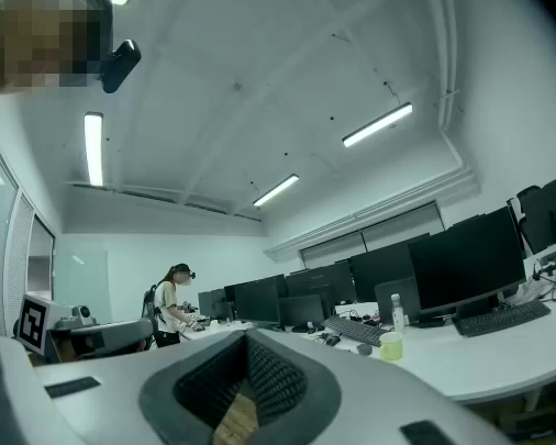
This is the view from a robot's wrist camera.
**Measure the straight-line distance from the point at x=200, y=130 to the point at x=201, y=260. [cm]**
256.8cm

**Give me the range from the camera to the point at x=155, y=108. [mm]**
1716mm

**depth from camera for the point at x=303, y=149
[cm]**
324.0cm

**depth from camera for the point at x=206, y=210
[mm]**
4085mm

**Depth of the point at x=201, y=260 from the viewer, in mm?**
3285mm

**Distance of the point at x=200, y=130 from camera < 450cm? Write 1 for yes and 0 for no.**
1

